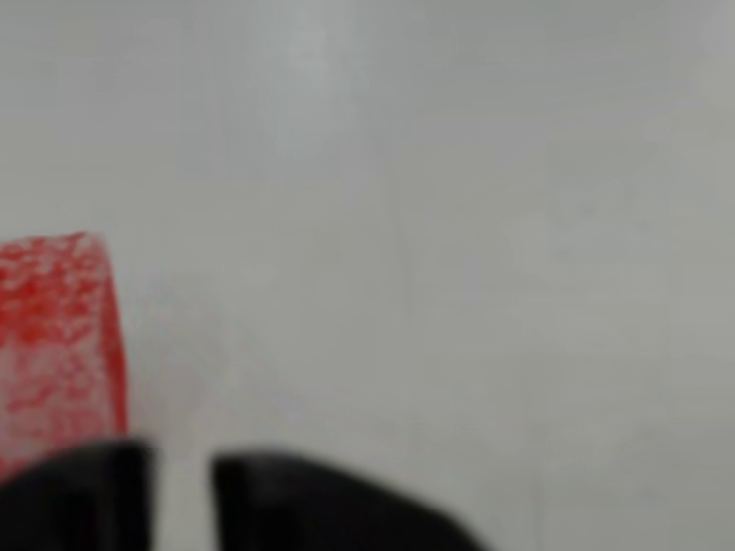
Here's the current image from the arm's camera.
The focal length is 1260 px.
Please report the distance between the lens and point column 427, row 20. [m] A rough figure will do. 0.31 m.
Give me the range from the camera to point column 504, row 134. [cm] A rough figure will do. 27 cm.
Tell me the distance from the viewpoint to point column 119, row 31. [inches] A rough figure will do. 12 in.
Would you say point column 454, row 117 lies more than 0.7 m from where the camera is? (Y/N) N.
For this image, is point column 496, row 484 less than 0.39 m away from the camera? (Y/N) Y.
